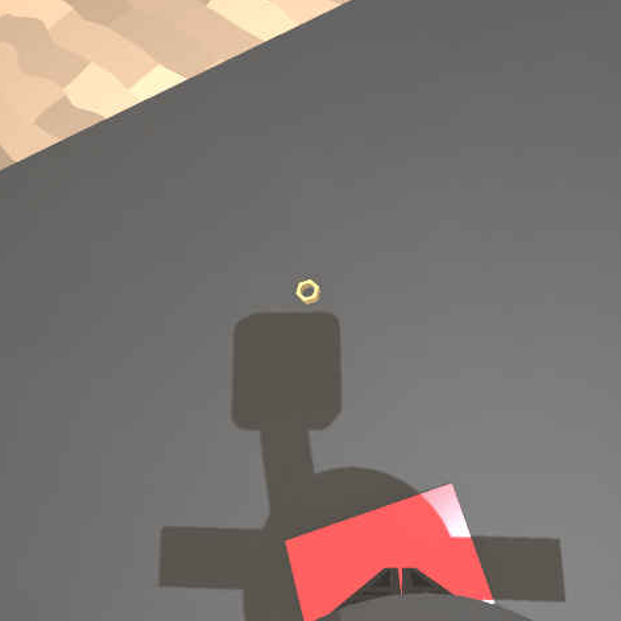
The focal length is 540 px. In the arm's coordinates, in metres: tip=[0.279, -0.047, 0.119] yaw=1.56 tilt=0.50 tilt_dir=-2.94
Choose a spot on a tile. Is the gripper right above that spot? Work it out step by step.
Tile: at (388, 542)
Where the gripper would land: (409, 554)
Gap right in the picture ≈ -0.009 m
Gap up in the picture ≈ 0.004 m
Picture right, in the arm's axes = (cos(yaw), sin(yaw)) = (cos(1.56), sin(1.56)) = (0.011, 1.000)
Picture up, in the arm's axes = (-sin(yaw), cos(yaw)) = (-1.000, 0.011)
Move = gap right × picture right + gap up × picture up = -0.009 × (0.011, 1.000) + 0.004 × (-1.000, 0.011) = (-0.004, -0.009) m
Target = tip + move = (0.279, -0.047) + (-0.004, -0.009) = (0.275, -0.056) m
Length of the move = √((-0.004)² + (-0.009)²) = 0.010 m
Lined up (within 0.02 m)? 0.010 < 0.02, so yes
